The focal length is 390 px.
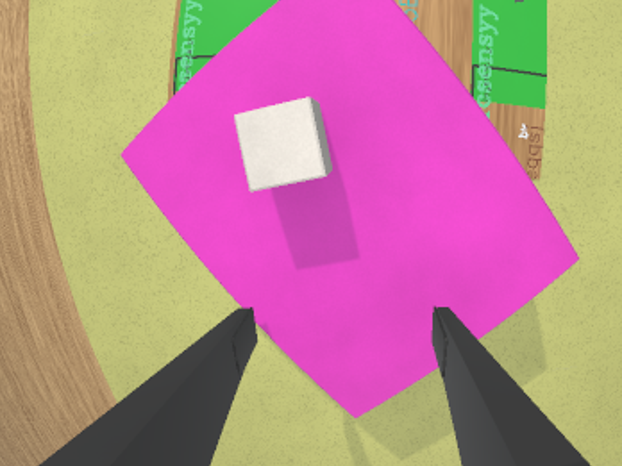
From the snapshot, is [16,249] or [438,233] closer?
[438,233]

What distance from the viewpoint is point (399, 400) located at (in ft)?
0.744

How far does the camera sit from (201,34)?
18.7cm

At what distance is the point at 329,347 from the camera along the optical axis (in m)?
0.141

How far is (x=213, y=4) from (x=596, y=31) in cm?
21.4

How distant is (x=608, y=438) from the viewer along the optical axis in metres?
0.219

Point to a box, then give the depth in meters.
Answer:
[383,199], 0.125 meters

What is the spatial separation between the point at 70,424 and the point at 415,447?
152.8 cm

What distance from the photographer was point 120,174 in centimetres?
21.5

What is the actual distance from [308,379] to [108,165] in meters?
0.177

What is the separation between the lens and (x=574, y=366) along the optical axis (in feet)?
0.677

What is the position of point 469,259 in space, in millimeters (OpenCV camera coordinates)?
(54, 10, 126)

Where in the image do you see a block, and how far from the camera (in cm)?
(283,143), 10.3 cm

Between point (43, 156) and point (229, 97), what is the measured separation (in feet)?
0.600

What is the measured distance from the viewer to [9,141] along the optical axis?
952 millimetres

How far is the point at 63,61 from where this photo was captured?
0.203 m

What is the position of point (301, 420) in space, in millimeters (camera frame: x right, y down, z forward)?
(-10, 124, 240)
